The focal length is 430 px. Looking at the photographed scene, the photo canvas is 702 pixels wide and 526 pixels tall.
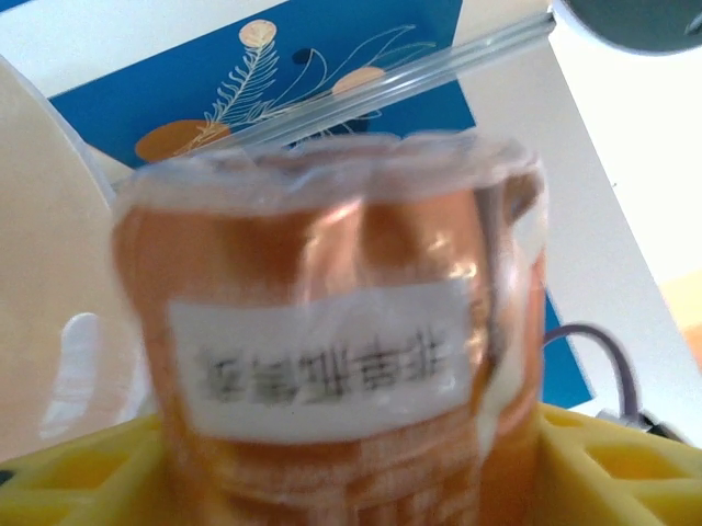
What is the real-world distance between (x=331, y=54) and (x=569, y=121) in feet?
1.481

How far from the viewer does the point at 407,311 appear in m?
0.059

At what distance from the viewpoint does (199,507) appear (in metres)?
0.064

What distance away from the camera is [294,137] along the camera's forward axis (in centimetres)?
80.2

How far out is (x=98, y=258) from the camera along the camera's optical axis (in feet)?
0.991

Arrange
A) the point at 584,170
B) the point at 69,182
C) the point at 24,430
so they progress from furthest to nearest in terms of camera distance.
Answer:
the point at 584,170 > the point at 69,182 > the point at 24,430

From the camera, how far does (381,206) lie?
0.061m

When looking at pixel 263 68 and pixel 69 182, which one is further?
pixel 263 68

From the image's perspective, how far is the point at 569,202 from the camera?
30.33 inches

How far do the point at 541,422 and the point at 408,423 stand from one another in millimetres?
32

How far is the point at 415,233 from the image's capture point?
61mm

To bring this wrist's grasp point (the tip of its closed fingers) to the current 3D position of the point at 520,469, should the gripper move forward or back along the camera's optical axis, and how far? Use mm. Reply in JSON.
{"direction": "back", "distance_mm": 21}

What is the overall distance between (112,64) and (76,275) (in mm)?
350

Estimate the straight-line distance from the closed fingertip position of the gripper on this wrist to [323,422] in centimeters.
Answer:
3.9

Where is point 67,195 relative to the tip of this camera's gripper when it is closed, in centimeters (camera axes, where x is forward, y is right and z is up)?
(20.5, -20.0, 8.2)

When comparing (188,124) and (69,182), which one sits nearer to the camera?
(69,182)

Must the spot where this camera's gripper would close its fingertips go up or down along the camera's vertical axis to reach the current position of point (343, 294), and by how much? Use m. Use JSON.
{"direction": "up", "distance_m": 0.031}

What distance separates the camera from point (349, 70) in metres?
0.726

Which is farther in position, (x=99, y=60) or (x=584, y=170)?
(x=584, y=170)

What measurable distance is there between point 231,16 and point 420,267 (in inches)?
22.51

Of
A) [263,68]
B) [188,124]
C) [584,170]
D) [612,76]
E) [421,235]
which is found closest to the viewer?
[421,235]

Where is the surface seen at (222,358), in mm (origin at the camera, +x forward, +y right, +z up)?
(57, -17, -13)

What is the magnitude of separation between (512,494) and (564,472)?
0.040ft

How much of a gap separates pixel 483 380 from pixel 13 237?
1.145ft

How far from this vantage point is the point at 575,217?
76.7 cm

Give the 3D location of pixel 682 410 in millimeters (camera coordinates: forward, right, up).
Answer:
(707, 549, -245)

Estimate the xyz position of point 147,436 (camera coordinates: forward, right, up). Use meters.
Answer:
(0.074, -0.035, -0.030)
